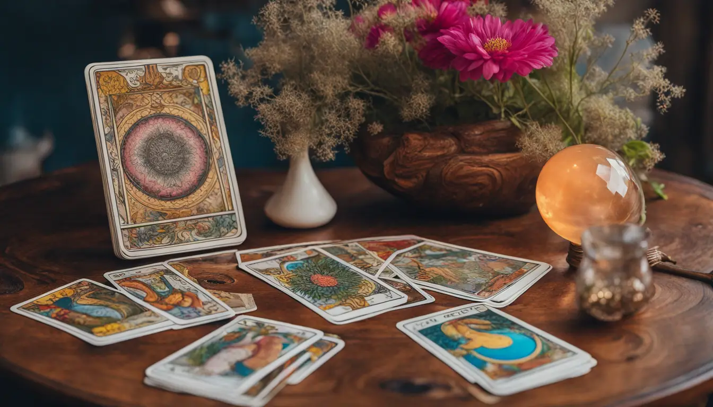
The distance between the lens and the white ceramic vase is 72.3 cm.
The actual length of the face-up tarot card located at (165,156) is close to 13.4 cm.
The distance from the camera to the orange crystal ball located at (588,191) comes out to 61.7 cm.
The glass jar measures 5.3 cm across.
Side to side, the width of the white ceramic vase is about 4.5 cm.
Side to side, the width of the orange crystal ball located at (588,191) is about 6.4 cm.
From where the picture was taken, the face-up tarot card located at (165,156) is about 69.8 cm away.
